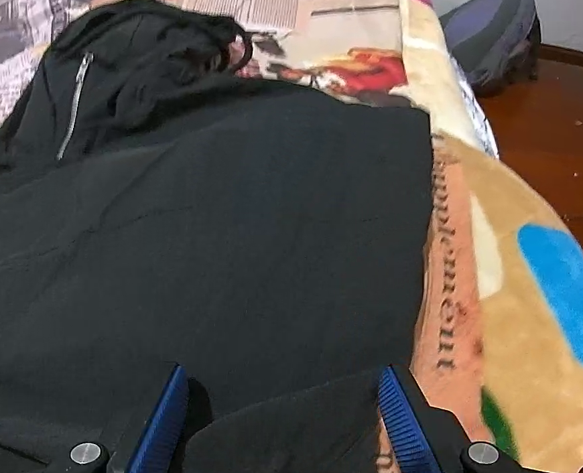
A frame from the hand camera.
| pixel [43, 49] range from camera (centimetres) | 44.9 |
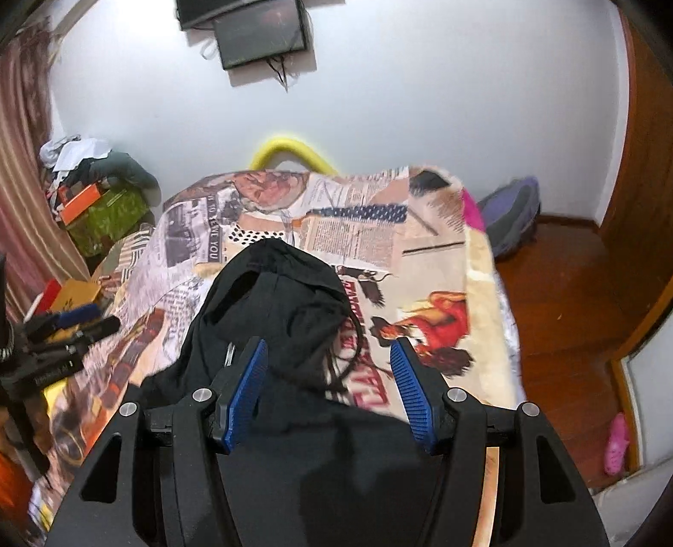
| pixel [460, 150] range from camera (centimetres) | 112.0 |
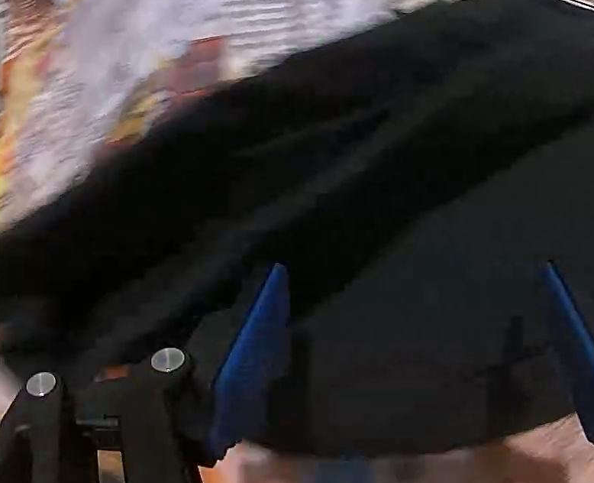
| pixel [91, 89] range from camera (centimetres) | 39.0 |
